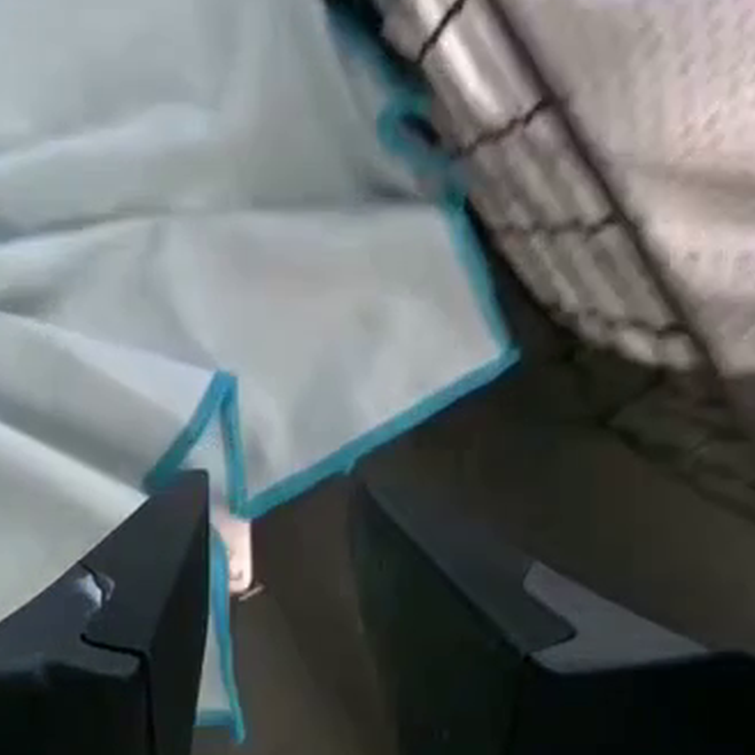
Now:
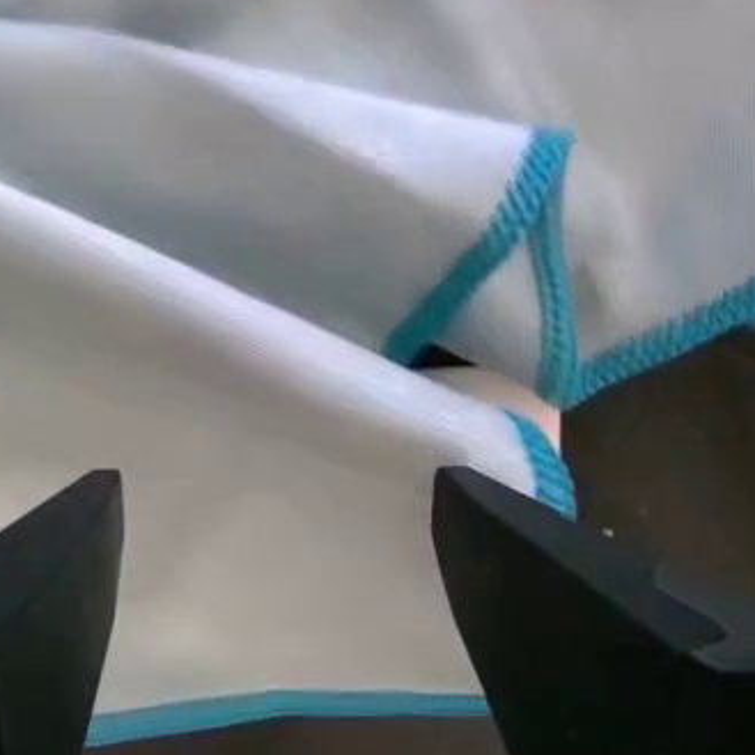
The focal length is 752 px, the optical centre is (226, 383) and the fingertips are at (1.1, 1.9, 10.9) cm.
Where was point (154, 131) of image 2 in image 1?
[17, 358]
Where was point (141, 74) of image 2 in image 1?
[7, 332]
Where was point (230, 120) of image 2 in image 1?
[57, 359]
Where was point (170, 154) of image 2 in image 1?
[23, 376]
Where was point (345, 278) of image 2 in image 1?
[119, 443]
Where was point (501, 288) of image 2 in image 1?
[203, 454]
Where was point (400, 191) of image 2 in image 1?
[145, 402]
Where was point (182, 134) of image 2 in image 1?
[30, 365]
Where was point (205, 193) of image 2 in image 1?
[43, 393]
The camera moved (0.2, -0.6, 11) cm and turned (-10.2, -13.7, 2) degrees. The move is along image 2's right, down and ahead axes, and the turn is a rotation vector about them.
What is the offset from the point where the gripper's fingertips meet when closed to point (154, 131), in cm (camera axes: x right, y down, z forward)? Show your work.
In image 1: (17, 358)
Lens distortion: small
With the camera's turn undone = (17, 358) rotated by (10.2, 13.7, -2) degrees = (197, 229)
Disparity in y = 229 - 131 = 98 px
Pixels from centre = 229 - 383 = -154 px
Depth = (focal length × move down - pixels from centre × move ahead) / disparity = (752 × (-0.6) - (-154) × 11) / 98 = (-451.2 - (-1694)) / 98 = 1242.8 / 98 = 12.7 cm
Right of the camera = (x - centre x) × depth / focal length = (154 - 226) × 12.7 / 752 = -1.2 cm
Down from the camera = (y - centre y) × depth / focal length = (131 - 383) × 12.7 / 752 = -4.3 cm
Offset = (right, down, depth) - fingertips = (-1.2, -4.3, 12.7) - (1.1, 1.9, 10.9) = (-2.3, -6.2, 1.8) cm
If I closed now, would that point be between the fingertips? no
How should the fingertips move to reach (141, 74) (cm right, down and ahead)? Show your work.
In image 1: (7, 332)
Lens distortion: small
With the camera's turn undone = (7, 332) rotated by (10.2, 13.7, -2) degrees = (186, 203)
Disparity in y = 203 - 74 = 129 px
Pixels from centre = 203 - 383 = -180 px
Depth = (focal length × move down - pixels from centre × move ahead) / disparity = (752 × (-0.6) - (-180) × 11) / 129 = (-451.2 - (-1980)) / 129 = 1528.8 / 129 = 11.9 cm
Right of the camera = (x - centre x) × depth / focal length = (141 - 226) × 11.9 / 752 = -1.3 cm
Down from the camera = (y - centre y) × depth / focal length = (74 - 383) × 11.9 / 752 = -4.9 cm
Offset = (right, down, depth) - fingertips = (-1.3, -4.9, 11.9) - (1.1, 1.9, 10.9) = (-2.4, -6.8, 1.0) cm
If I closed now, would that point be between the fingertips? no
